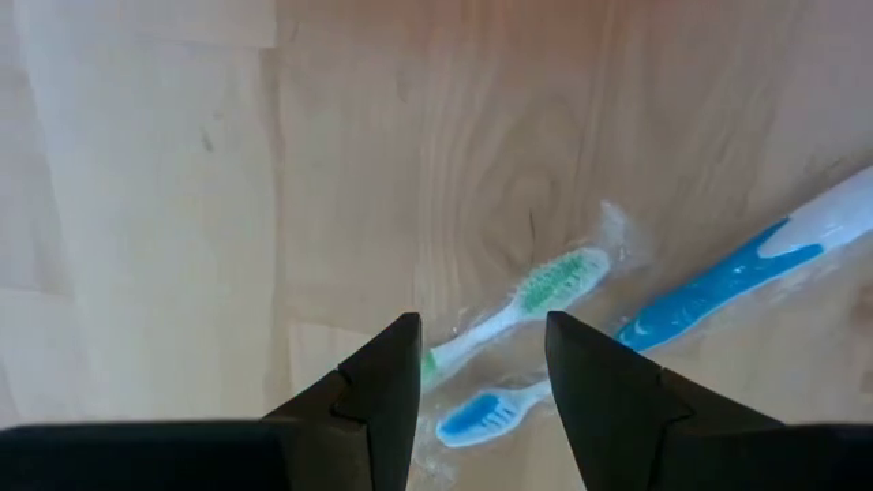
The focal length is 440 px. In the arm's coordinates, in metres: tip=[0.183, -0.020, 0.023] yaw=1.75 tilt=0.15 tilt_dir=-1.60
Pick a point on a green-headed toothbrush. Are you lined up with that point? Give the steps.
Green-headed toothbrush: pixel (525, 303)
Going straight down, the gripper lands at: (487, 274)
Error right in the image: about 0.013 m
Error up in the image: about -0.008 m
Image right, in the arm's axes = (cos(yaw), sin(yaw)) = (cos(1.75), sin(1.75)) = (-0.178, 0.984)
Image up, in the arm's axes = (-sin(yaw), cos(yaw)) = (-0.984, -0.178)
Move = error right * image right + error up * image up = 0.013 * (-0.178, 0.984) + (-0.008) * (-0.984, -0.178) = (0.006, 0.014) m
Goal = tip + move = (0.183, -0.020) + (0.006, 0.014) = (0.189, -0.006) m
Length of the move = sqrt(0.006^2 + 0.014^2) = 0.015 m
Lined up (within 0.02 m)? 0.015 < 0.02, so yes
